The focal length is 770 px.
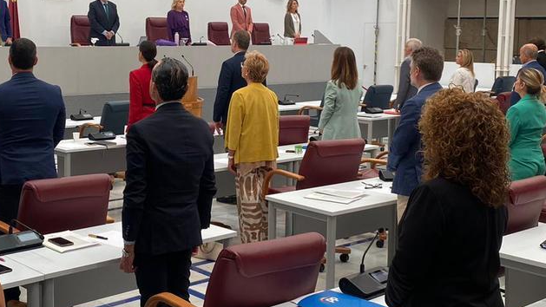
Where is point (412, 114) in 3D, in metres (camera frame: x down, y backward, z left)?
(-0.23, -4.55, -0.80)

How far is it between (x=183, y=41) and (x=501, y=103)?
18.0ft

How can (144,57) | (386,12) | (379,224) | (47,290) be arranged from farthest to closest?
(386,12) → (144,57) → (379,224) → (47,290)

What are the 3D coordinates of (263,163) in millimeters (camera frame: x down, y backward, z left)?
(71, -5613, 73)

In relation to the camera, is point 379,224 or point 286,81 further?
point 286,81

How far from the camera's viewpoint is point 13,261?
348cm

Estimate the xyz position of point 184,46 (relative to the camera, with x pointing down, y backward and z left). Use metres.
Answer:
(-1.76, -12.50, 1.45)

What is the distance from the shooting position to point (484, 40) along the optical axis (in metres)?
18.0

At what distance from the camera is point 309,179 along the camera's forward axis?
571 cm

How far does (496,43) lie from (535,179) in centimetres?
1513

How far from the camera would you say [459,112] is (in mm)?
2327

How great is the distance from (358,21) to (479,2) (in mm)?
3060

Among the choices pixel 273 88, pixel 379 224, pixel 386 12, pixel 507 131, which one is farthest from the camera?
pixel 386 12

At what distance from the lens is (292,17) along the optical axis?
14.9m

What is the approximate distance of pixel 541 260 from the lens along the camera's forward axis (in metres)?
3.80

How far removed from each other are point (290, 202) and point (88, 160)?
2.77 meters

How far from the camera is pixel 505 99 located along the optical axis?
430 inches

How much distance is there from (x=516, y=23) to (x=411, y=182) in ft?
49.8

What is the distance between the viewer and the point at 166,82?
132 inches

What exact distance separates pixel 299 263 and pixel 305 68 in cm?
1159

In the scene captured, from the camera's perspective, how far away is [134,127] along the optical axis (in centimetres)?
334

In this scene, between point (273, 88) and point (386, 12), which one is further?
point (386, 12)

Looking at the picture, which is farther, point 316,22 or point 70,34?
point 316,22
